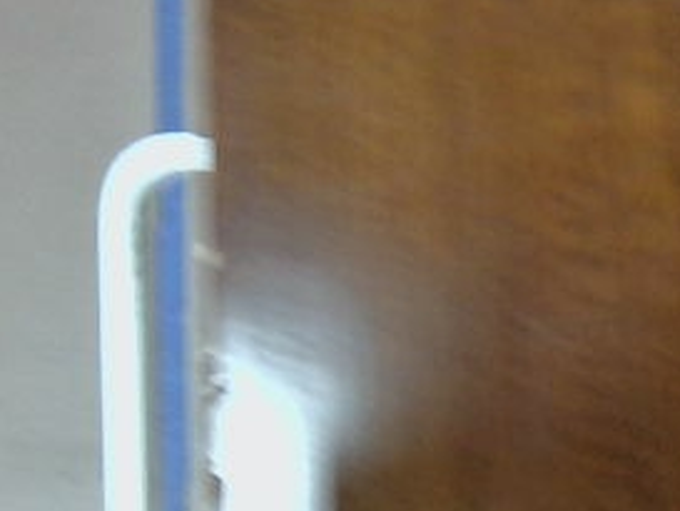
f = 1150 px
Tell me the distance between the camera and the spot at pixel (x=41, y=312). Use a full sentence.
Seen from the camera, the spot at pixel (x=41, y=312) lies at a depth of 17.4 inches.
distance camera the spot at pixel (x=402, y=434)
Use a full sentence.
The spot at pixel (x=402, y=434) has a depth from the camera of 8.4 inches.
i need the depth for the spot at pixel (x=404, y=228)
Use a full sentence.
The camera is separated from the spot at pixel (x=404, y=228) by 8.4 inches.
Work out whether the spot at pixel (x=452, y=372) or the spot at pixel (x=165, y=3) is the more distant one. Use a full sentence.
Checking the spot at pixel (x=452, y=372) against the spot at pixel (x=165, y=3), the farther from the camera turns out to be the spot at pixel (x=165, y=3).
How far does the spot at pixel (x=434, y=120) lie from the point of view of this shot? Use a full sentence.
Measured from the camera, the spot at pixel (x=434, y=120) is 8.3 inches away.
The spot at pixel (x=220, y=277) — depth? Use a full sentence.
In camera coordinates, the spot at pixel (x=220, y=277) has a depth of 8.5 inches.
